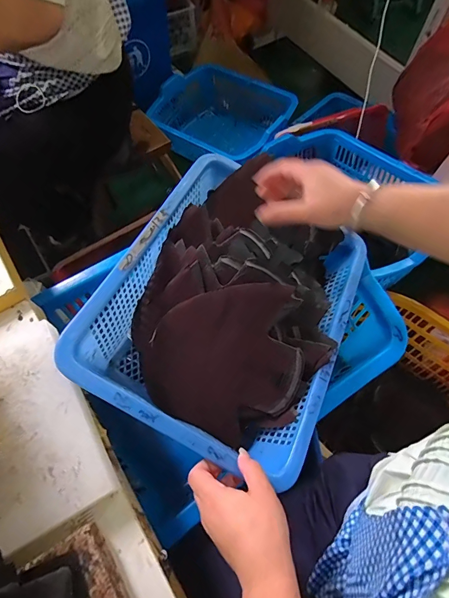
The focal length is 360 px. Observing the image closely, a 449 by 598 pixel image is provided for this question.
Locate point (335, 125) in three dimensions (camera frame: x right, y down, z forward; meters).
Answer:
(0.349, -0.548, 1.127)

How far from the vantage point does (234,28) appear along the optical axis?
167.5 cm

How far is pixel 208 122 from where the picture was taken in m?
1.587

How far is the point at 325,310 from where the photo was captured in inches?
20.32

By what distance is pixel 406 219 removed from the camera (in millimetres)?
364

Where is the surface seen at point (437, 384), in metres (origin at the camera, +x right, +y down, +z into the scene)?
(0.616, 0.247, 1.032)

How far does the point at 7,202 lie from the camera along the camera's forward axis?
44.07 inches

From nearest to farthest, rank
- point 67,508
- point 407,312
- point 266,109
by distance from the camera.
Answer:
point 67,508 < point 407,312 < point 266,109

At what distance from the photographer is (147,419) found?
1.211ft

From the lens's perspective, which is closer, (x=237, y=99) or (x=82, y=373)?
(x=82, y=373)

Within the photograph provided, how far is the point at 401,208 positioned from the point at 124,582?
43.9cm

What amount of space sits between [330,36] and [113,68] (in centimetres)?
111.2

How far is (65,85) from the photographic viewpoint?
28.79 inches

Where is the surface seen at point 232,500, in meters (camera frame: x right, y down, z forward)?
(0.007, 0.181, 0.319)

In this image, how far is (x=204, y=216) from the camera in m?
0.493

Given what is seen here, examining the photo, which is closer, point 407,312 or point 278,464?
point 278,464

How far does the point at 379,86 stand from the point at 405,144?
0.511 m

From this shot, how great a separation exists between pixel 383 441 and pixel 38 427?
914 mm

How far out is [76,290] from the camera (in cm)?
57.9

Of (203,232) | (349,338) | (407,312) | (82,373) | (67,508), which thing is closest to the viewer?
(67,508)

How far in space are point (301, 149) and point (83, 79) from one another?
2.018 feet

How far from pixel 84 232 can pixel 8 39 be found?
31.73 inches

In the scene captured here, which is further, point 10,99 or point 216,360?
point 10,99
